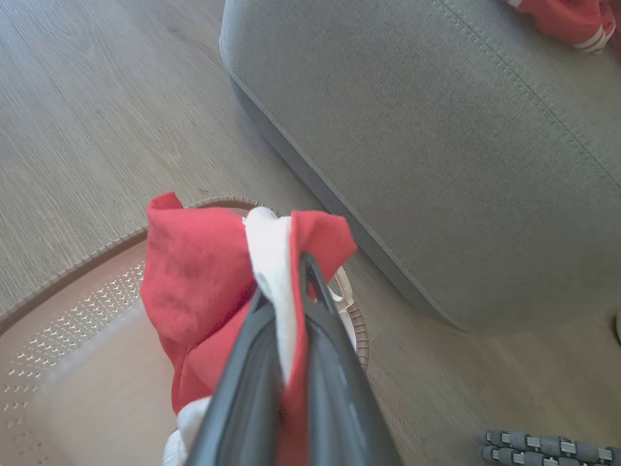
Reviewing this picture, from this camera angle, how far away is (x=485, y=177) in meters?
0.281

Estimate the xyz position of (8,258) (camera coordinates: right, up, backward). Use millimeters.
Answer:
(-351, -30, -347)

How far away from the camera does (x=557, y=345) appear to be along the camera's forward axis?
0.617 meters

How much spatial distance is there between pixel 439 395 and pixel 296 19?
53.4cm

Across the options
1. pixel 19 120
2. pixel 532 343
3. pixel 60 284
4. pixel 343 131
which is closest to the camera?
pixel 60 284

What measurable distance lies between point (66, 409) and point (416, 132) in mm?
410

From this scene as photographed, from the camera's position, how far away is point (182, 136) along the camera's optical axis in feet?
1.600

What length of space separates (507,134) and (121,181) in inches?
17.97

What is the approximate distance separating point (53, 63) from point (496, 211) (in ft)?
2.093

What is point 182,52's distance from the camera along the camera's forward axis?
555 mm

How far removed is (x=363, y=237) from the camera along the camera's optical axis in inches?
17.21

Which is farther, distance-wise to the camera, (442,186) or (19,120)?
(19,120)

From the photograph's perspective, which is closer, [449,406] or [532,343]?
[449,406]

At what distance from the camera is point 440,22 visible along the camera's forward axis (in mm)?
256

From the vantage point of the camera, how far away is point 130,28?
0.535 metres

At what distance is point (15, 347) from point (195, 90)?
453 mm

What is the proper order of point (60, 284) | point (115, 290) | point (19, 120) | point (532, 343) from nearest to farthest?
point (60, 284) < point (115, 290) < point (19, 120) < point (532, 343)

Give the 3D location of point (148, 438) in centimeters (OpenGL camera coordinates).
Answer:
(-15.5, -19.7, -29.8)

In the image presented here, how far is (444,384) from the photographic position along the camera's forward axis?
49.1 centimetres

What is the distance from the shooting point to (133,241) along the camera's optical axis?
26.3 cm

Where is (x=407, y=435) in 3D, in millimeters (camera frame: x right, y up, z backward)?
(133, -278, -441)

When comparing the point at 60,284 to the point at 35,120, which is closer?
the point at 60,284

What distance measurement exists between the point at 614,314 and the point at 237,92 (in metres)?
0.944
